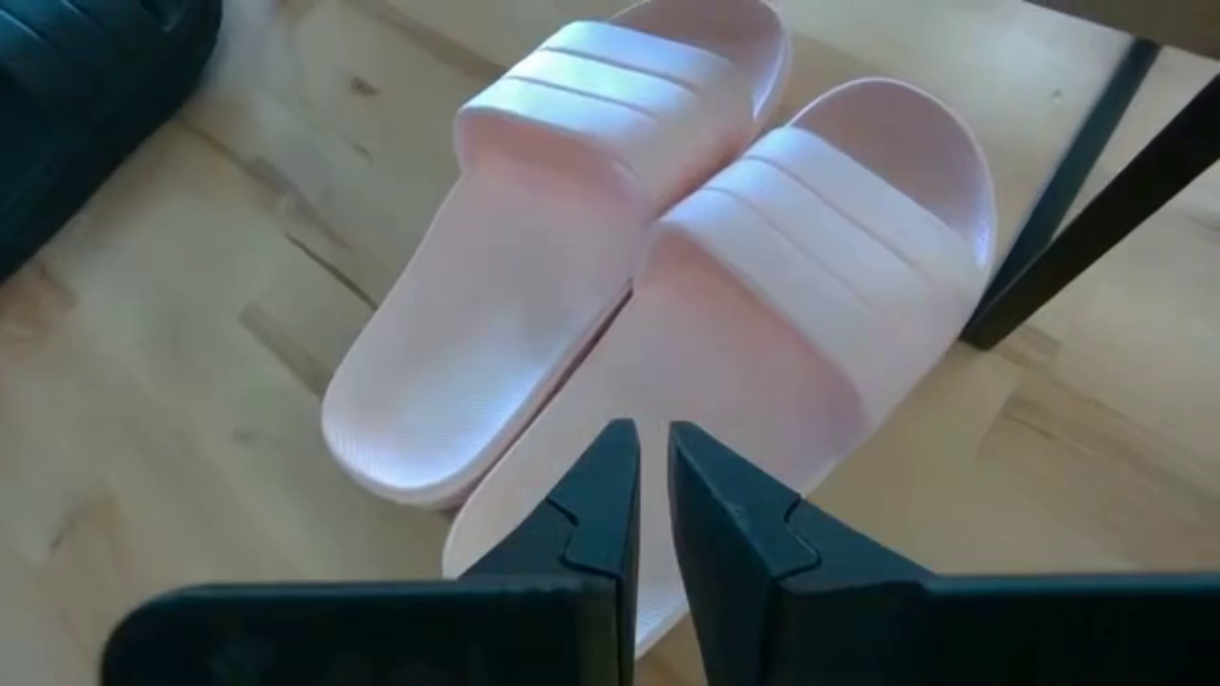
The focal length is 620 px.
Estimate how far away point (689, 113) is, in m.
0.21
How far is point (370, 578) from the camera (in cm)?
23.4
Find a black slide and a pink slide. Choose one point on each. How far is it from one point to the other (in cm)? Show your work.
Black slide: at (103, 58), depth ≈ 29.6 cm
Pink slide: at (811, 279), depth ≈ 18.4 cm
Difference in the image plane ≈ 32.6 cm
Depth difference = 29.6 - 18.4 = 11.2 cm
Straight-line distance = √(difference in the image plane² + depth difference²) = √(32.6² + 11.2²) = 34.5 cm
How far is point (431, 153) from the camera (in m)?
0.30
